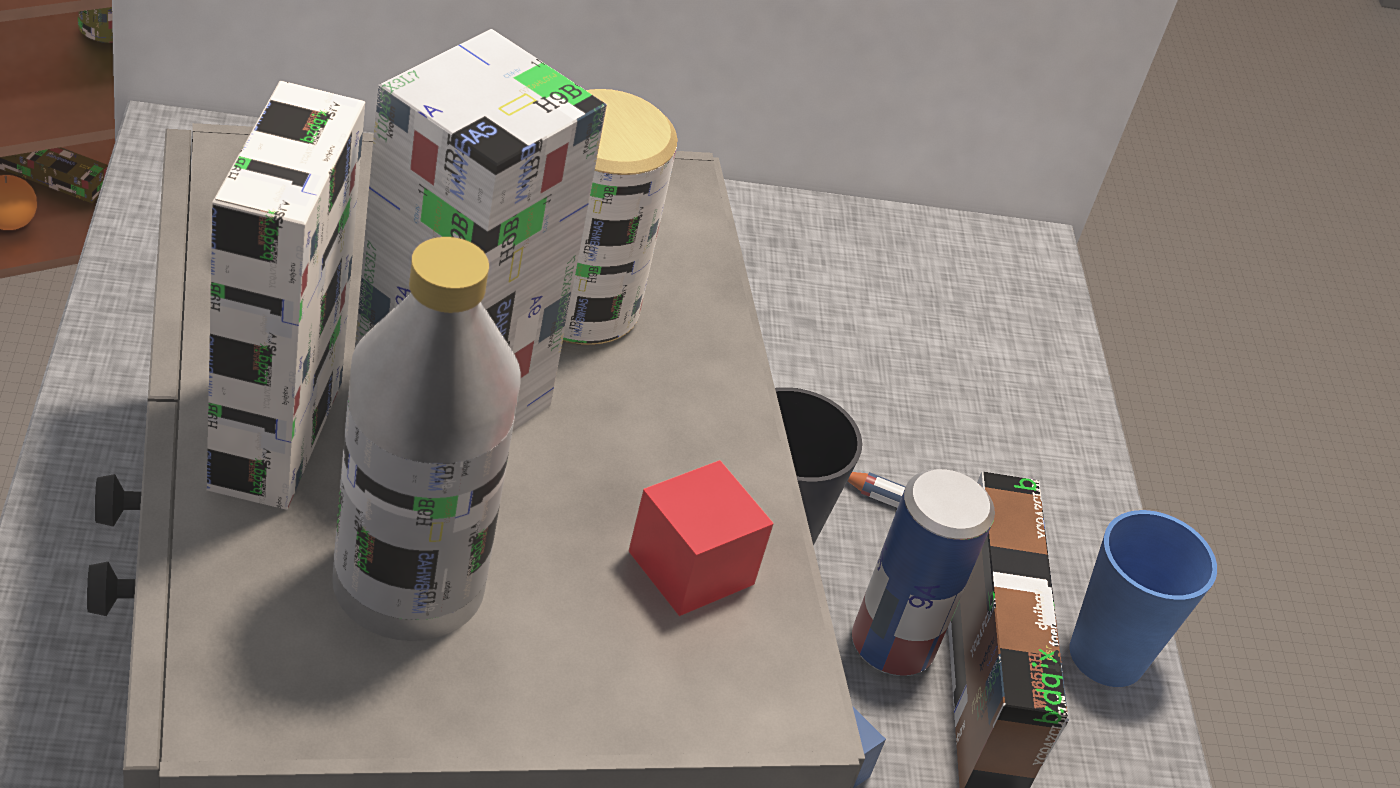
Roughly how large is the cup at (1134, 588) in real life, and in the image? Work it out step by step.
True size ≈ 11.1 cm
Endpoints: (1075, 664), (1185, 523)
Size in pixels = sqrt((1185 - 1075)^2 + (664 - 523)^2) = 179 px
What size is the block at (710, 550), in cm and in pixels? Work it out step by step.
True size ≈ 6.5 cm
Endpoints: (658, 483), (741, 589)
Size in pixels = sqrt((741 - 658)^2 + (589 - 483)^2) = 135 px
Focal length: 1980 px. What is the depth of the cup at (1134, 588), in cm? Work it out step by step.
Distance = focal length * true size / size in pixels = 1980 * 11.1 / 179 = 122.8 cm
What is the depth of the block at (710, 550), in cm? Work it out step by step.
Distance = focal length * true size / size in pixels = 1980 * 6.5 / 135 = 95.3 cm
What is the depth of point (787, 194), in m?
1.516
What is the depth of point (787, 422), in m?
1.213
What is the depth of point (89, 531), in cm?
116.1
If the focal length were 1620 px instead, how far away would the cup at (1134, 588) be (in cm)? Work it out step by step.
Distance = focal length * true size / size in pixels = 1620 * 11.1 / 179 = 100.5 cm
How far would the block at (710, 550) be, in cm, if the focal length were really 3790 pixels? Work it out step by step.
Distance = focal length * true size / size in pixels = 3790 * 6.5 / 135 = 182.5 cm
